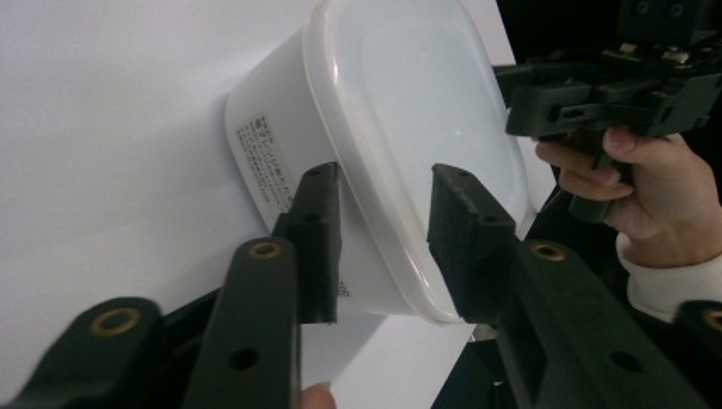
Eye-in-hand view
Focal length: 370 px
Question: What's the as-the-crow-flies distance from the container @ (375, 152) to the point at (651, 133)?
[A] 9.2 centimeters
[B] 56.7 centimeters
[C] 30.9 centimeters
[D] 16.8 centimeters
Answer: [D] 16.8 centimeters

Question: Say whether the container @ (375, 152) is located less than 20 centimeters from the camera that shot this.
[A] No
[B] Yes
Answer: [B] Yes

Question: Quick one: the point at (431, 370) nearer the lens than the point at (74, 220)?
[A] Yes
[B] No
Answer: [B] No

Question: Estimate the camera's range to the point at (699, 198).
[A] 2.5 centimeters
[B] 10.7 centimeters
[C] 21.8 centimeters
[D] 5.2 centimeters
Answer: [C] 21.8 centimeters

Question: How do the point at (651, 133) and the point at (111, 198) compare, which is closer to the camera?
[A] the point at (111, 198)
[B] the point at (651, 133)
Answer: [A] the point at (111, 198)

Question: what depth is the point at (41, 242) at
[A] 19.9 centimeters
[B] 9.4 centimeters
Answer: [B] 9.4 centimeters

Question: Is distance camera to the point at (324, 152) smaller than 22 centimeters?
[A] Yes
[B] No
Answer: [A] Yes

